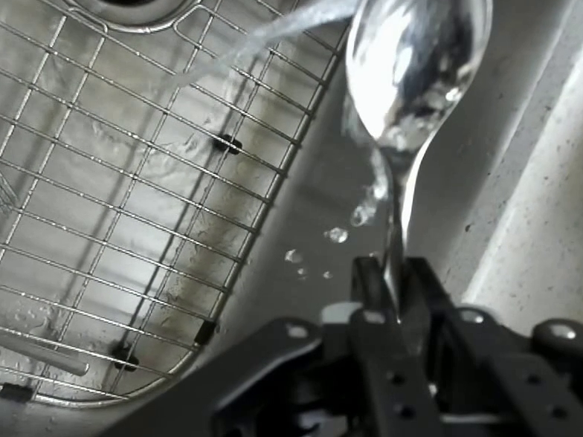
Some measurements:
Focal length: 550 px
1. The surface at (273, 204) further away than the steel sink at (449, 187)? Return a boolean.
True
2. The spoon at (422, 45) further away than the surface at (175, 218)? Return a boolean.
False
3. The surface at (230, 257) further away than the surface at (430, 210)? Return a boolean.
True
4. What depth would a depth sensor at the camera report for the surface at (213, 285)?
0.453 m.
